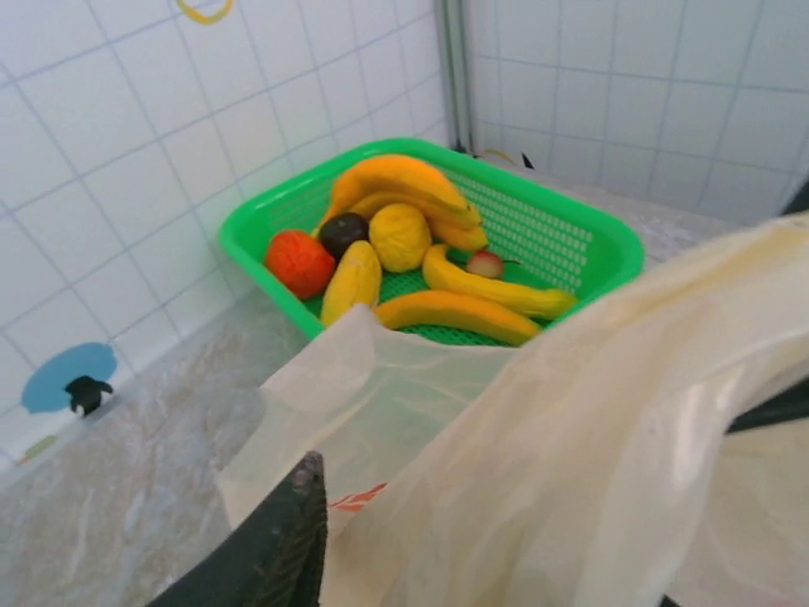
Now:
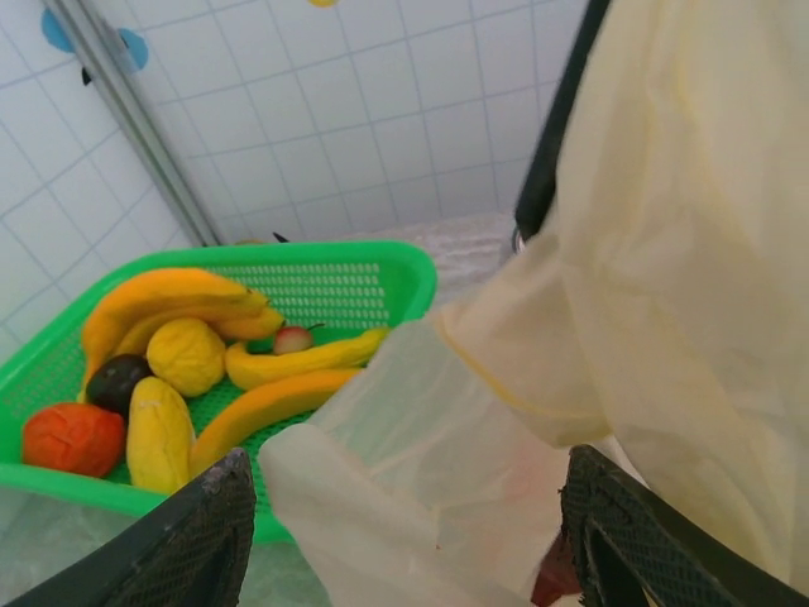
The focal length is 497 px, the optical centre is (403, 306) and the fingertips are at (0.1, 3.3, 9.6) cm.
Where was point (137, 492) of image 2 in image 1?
[318, 324]
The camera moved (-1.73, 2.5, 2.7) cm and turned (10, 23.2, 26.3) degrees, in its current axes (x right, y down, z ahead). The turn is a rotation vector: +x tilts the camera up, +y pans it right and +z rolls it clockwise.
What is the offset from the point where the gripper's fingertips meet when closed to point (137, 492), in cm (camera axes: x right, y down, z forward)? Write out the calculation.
Same point in image 1: (318, 324)
Lens distortion: small, but the point shifts too little to triangulate reliably
Depth by eye ~ 29.5 cm
Right of the camera ~ -16.0 cm
Down from the camera ~ 11.2 cm
From the fingertips = (right, down, depth) - fingertips = (-16.0, 11.2, 29.5) - (0.1, 3.3, 9.6) = (-16.1, 7.9, 19.9) cm
Between the fingers? no
